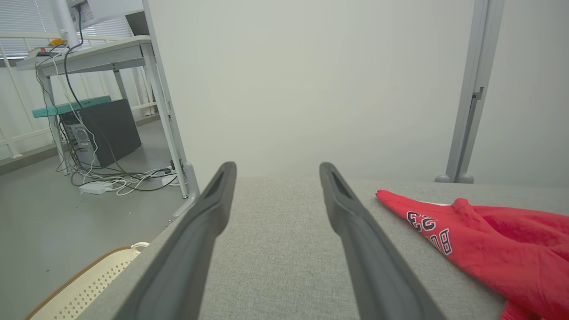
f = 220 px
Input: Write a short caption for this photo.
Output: A robot gripper hovers over a gray surface beside a crumpled piece of red clothing.
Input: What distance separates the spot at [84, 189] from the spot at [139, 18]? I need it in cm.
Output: 104.3
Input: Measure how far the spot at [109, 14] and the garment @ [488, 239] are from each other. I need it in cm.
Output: 152.3
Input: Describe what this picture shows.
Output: Two gray gripper fingers reach over a light gray fabric-like surface with a red garment on the right, while a white panel stands behind and a desk with a computer tower and cables is at the left.
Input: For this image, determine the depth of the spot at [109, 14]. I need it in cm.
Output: 99.7
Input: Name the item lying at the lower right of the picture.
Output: A red garment with printed lettering
